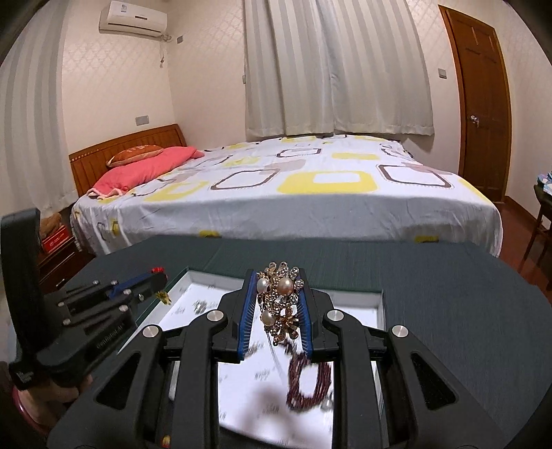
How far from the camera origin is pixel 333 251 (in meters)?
0.427

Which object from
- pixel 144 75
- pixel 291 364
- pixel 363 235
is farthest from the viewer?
pixel 144 75

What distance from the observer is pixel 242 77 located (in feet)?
5.353

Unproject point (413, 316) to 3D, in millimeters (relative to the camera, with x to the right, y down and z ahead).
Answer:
(195, 134, 234)

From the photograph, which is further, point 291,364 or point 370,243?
point 370,243

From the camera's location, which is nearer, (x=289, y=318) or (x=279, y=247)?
(x=289, y=318)

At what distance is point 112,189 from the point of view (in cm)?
98.5

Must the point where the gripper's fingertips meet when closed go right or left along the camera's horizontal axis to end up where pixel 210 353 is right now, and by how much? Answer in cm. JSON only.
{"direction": "left", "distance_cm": 2.2}

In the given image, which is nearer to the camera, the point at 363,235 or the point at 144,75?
the point at 363,235

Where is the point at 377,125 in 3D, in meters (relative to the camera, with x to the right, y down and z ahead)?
(0.815, -0.777, 1.443)

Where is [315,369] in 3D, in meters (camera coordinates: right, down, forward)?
(0.046, 0.168, 0.197)

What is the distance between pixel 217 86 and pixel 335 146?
1417mm

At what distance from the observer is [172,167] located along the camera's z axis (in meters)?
1.328

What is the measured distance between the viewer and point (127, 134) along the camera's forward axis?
143.4 cm

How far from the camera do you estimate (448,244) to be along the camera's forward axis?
36.5 cm

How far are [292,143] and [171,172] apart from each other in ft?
2.734

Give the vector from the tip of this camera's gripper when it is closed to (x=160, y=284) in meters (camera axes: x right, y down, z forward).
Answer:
(-0.111, 0.023, 0.045)

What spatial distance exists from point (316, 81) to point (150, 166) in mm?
1406

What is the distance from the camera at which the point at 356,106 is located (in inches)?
56.51

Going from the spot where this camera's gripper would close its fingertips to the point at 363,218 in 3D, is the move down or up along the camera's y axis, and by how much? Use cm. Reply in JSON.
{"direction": "up", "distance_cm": 4.4}

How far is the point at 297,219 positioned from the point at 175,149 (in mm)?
1391

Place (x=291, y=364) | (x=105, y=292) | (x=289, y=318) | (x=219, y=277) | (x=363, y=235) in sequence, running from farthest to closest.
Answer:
(x=363, y=235)
(x=219, y=277)
(x=291, y=364)
(x=105, y=292)
(x=289, y=318)

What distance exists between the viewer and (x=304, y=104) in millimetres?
1553

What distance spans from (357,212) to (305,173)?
257 mm

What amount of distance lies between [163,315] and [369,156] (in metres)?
0.918

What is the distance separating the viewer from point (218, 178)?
0.815 metres

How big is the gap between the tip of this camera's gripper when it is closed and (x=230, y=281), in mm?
222
